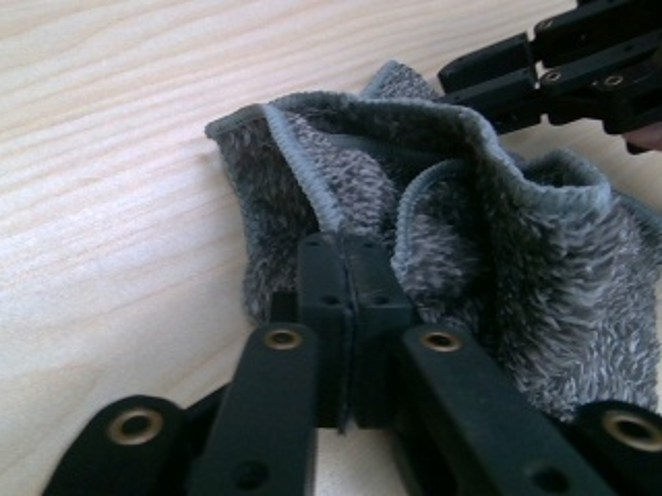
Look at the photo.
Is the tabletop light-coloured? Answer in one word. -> Yes
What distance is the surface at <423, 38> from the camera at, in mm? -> 253 mm
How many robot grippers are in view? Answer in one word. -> Two
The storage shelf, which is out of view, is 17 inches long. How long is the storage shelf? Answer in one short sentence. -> The storage shelf is 17 inches long.
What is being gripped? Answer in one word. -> Towel
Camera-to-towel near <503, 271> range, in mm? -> 117 mm
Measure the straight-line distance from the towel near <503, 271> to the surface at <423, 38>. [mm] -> 183 mm
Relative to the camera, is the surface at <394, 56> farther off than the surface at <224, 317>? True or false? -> true
